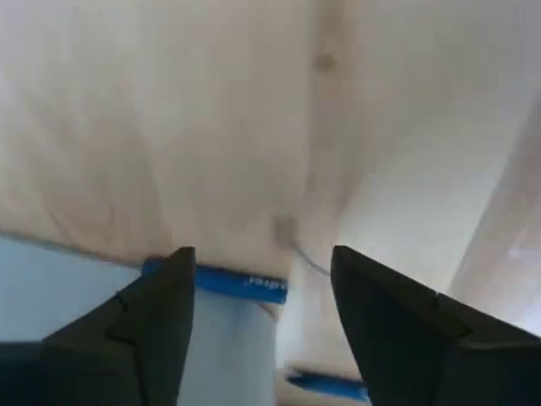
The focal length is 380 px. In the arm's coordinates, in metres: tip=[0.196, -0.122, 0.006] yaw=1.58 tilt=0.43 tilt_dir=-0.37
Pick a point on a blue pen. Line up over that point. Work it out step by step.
Blue pen: at (263, 289)
Going straight down, the gripper lands at: (269, 235)
Error right in the picture ≈ 0.000 m
Error up in the picture ≈ -0.024 m
Picture right, in the arm's axes = (cos(yaw), sin(yaw)) = (cos(1.58), sin(1.58)) = (-0.009, 1.000)
Picture up, in the arm's axes = (-sin(yaw), cos(yaw)) = (-1.000, -0.009)
Move = error right * picture right + error up * picture up = 0.000 * (-0.009, 1.000) + (-0.024) * (-1.000, -0.009) = (0.024, 0.000) m
New position = tip + move = (0.196, -0.122) + (0.024, 0.000) = (0.220, -0.122) m
Distance to move = sqrt(0.024^2 + 0.000^2) = 0.024 m
Lined up before moving (within 0.02 m)? 0.024 >= 0.02, so no
